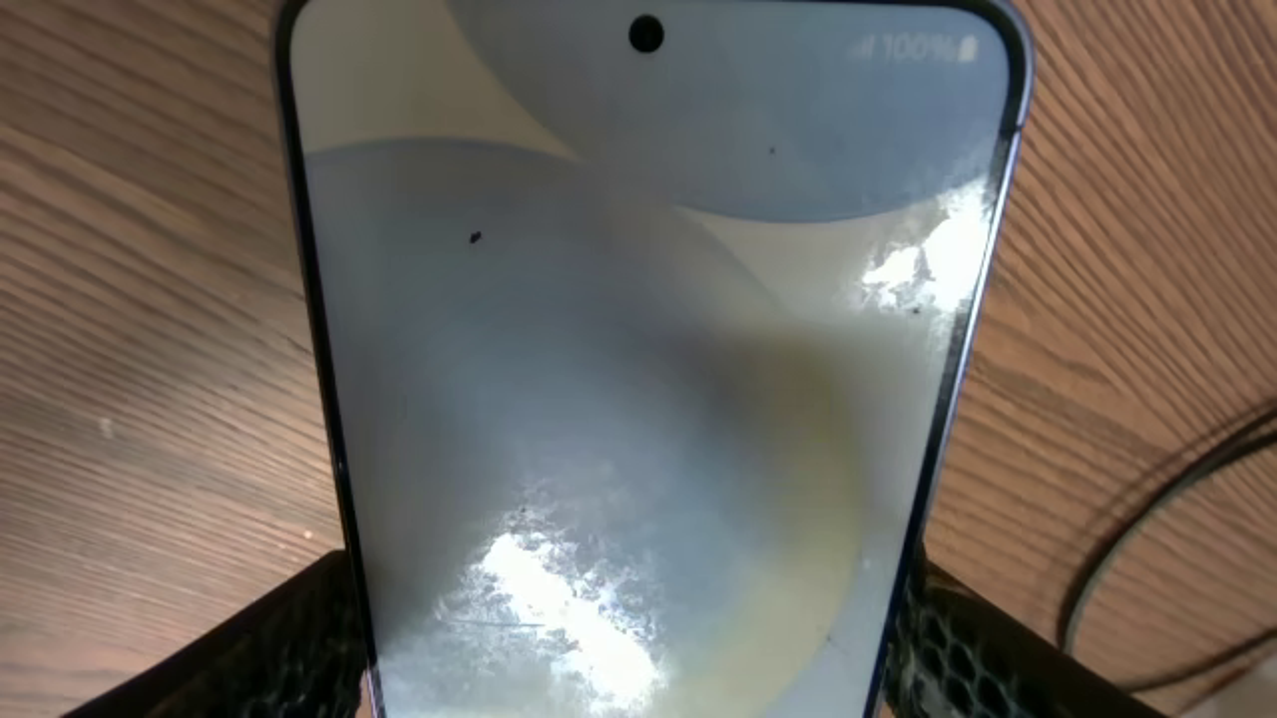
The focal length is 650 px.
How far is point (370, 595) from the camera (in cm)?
8.6
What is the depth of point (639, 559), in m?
0.081
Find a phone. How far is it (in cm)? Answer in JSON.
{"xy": [649, 200], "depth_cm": 6.6}
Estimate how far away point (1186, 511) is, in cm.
29.1
